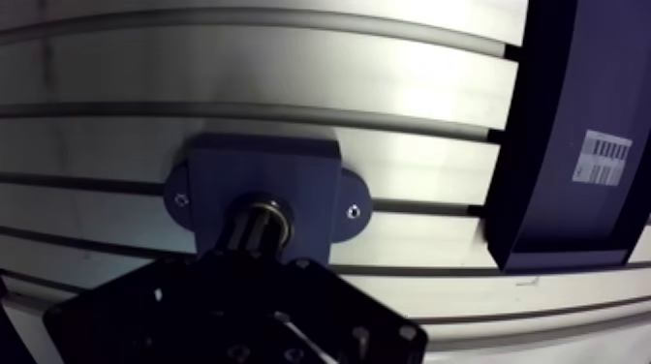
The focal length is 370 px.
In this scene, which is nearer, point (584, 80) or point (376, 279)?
point (584, 80)

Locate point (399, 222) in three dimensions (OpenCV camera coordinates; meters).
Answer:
(0.047, 0.018, 0.222)

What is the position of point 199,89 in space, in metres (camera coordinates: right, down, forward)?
(-0.063, -0.053, 0.180)

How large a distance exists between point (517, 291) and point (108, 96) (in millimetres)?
315

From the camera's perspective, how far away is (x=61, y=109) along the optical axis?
0.610ft

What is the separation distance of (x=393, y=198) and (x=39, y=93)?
23.1cm

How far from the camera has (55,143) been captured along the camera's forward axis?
190 mm

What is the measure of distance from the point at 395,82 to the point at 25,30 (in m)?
0.23

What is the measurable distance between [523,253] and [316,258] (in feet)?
0.42

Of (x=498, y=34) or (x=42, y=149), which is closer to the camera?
(x=498, y=34)

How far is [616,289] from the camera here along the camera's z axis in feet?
0.88

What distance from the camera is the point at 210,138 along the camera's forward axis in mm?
183

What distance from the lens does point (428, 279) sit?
244mm

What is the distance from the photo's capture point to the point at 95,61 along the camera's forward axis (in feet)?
0.55

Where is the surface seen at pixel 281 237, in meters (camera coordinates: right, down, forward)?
(-0.020, 0.022, 0.179)

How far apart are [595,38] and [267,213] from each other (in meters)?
0.21

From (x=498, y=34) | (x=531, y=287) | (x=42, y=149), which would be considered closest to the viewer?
(x=498, y=34)

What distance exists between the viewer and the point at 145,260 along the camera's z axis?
23.1cm

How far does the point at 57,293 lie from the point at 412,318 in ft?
0.97

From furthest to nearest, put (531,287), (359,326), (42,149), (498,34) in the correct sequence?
(531,287)
(42,149)
(498,34)
(359,326)

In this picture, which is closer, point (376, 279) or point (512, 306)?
point (376, 279)

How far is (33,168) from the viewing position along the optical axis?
197 mm

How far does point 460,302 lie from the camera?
0.26 metres
